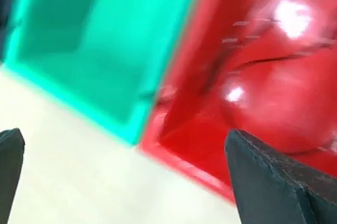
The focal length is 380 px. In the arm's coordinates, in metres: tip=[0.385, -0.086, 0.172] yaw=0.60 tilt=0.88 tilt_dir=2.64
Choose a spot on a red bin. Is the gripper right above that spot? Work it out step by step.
Red bin: pixel (309, 43)
Spot straight below the gripper: (229, 93)
Offset right in the picture ≈ 0.053 m
Offset up in the picture ≈ 0.037 m
Picture right, in the arm's axes = (cos(yaw), sin(yaw)) = (cos(0.60), sin(0.60)) = (0.825, 0.565)
Picture up, in the arm's axes = (-sin(yaw), cos(yaw)) = (-0.565, 0.825)
Move = offset right × picture right + offset up × picture up = 0.053 × (0.825, 0.565) + 0.037 × (-0.565, 0.825) = (0.023, 0.060) m
Target = tip + move = (0.385, -0.086) + (0.023, 0.060) = (0.408, -0.026) m
Length of the move = √(0.023² + 0.060²) = 0.064 m
Lined up (within 0.02 m)? 0.064 ≥ 0.02, so no
